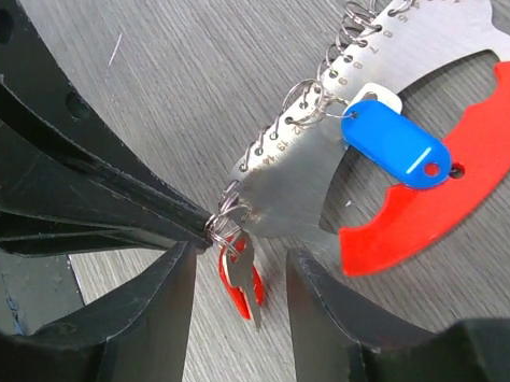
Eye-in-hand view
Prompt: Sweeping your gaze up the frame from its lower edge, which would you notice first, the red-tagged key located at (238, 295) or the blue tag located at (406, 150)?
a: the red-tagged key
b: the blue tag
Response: a

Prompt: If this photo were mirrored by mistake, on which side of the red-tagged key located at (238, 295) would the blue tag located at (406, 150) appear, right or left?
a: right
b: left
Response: b

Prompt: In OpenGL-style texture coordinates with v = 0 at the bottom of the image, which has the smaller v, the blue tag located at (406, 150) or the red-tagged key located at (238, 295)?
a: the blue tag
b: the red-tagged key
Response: b

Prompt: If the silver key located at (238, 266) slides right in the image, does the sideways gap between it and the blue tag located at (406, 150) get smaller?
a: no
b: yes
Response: b

